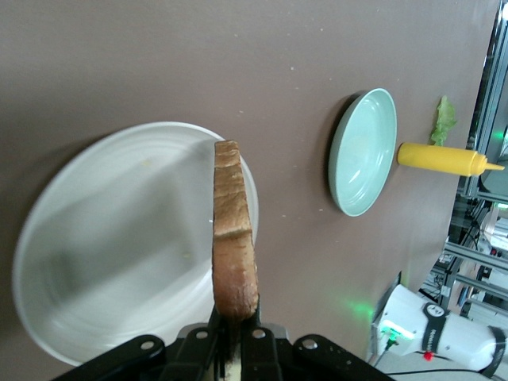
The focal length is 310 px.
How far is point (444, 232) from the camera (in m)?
1.34
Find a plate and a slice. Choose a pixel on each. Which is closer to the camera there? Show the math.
Plate: pixel (102, 238), depth: about 23.2 cm
Slice: pixel (234, 238), depth: about 13.7 cm
Comparison: 13.7 < 23.2
Closer: slice
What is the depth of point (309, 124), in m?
0.40
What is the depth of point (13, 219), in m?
0.19
